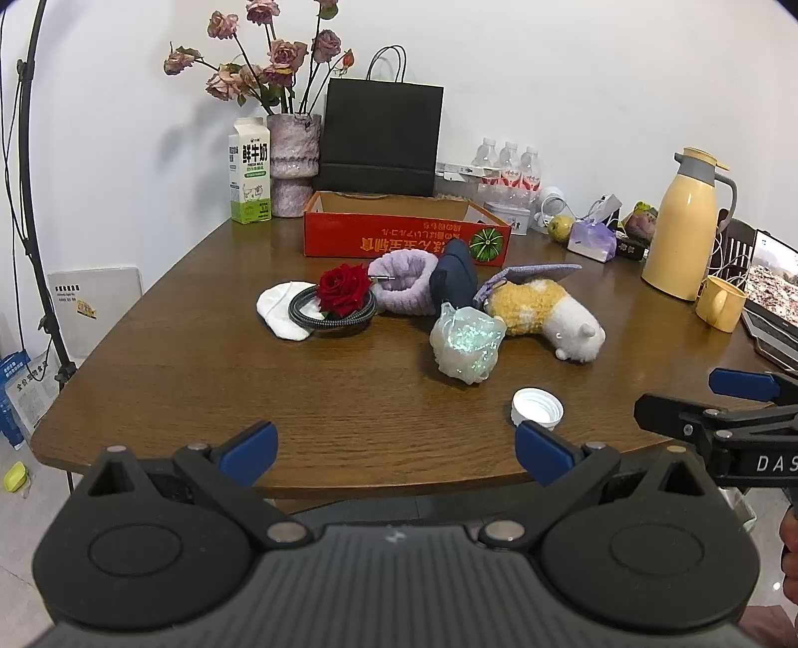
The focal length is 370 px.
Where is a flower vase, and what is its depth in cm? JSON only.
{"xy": [295, 133], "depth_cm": 69.6}
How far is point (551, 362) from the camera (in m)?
0.356
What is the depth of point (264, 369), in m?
0.304
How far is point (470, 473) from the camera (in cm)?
22.7
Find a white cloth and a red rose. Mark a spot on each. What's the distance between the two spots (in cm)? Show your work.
White cloth: pixel (273, 302), depth ≈ 37.4 cm
Red rose: pixel (342, 289), depth ≈ 36.2 cm
Gap across the image ≈ 7.7 cm
Depth gap = 37.4 - 36.2 = 1.2 cm
Distance = √(gap across the image² + depth gap²) = √(7.7² + 1.2²) = 7.8 cm
